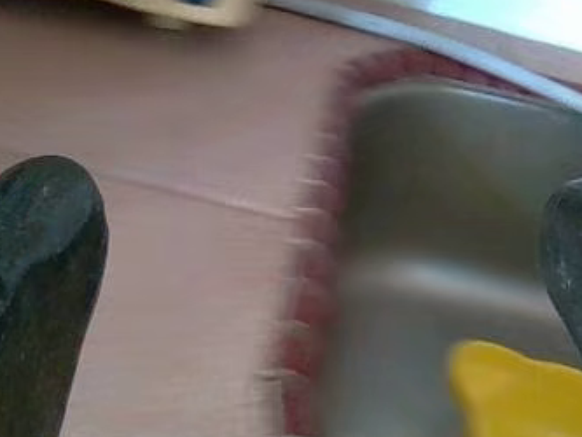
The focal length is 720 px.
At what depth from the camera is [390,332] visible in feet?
1.36

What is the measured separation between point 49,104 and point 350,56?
0.556 feet

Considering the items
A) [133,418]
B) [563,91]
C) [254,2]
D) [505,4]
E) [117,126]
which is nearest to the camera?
[133,418]

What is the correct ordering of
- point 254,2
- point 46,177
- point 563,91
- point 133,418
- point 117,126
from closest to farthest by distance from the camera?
point 46,177
point 133,418
point 117,126
point 254,2
point 563,91

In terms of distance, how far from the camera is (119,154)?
26.2 cm

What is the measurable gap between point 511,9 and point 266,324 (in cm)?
33.9

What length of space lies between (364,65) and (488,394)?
0.18 m

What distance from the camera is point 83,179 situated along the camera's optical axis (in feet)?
0.31

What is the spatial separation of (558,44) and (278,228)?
1.025 ft

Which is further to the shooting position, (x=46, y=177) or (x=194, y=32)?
(x=194, y=32)

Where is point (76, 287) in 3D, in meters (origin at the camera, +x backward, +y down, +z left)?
(-0.087, 0.008, 0.027)

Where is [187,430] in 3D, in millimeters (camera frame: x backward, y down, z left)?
(-174, 52, 25)

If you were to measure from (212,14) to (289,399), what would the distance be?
0.19 metres

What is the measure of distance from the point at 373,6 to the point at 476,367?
9.26 inches

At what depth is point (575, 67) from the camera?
0.44m

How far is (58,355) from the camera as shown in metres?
0.08

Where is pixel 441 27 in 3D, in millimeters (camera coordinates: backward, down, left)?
(-450, -124, -97)

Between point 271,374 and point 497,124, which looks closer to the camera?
point 271,374

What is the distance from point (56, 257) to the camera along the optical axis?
79 millimetres

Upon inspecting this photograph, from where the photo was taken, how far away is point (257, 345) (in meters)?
0.20

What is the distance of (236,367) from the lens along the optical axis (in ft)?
0.63

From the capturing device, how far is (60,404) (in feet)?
0.28

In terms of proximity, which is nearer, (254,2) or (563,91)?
(254,2)
